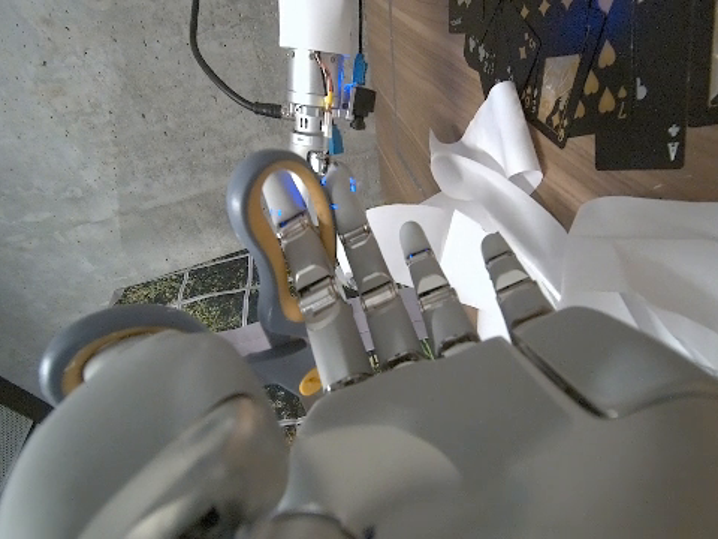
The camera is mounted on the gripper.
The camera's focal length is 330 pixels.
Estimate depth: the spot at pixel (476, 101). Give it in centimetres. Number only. 39.5
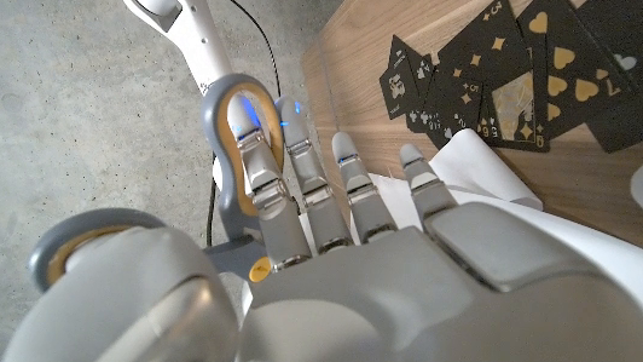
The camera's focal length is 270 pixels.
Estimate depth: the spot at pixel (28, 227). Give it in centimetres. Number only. 72.5
